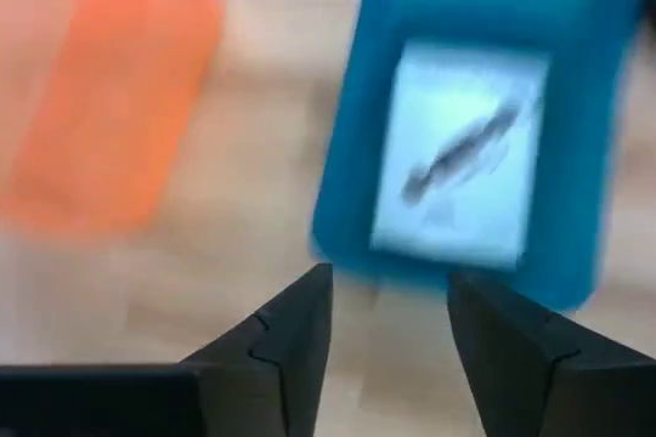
The orange bin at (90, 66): left or right of the hand?
1. right
2. left
Answer:
2.
Along the line the hand is pointing, how far ahead of the fingertips does the orange bin lie?
1. 191 millimetres
2. 132 millimetres
3. 395 millimetres
4. 275 millimetres
Answer:
1.
Robot, how far up or down in your own frame do you need to shift to line up with the orange bin?
1. up by 60 millimetres
2. down by 60 millimetres
Answer:
1.
